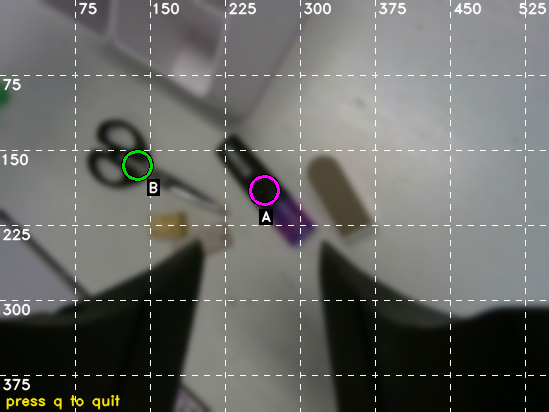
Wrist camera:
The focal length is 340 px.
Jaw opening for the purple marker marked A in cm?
2.6 cm
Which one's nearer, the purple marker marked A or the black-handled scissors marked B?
the purple marker
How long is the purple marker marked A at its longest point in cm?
10.5 cm
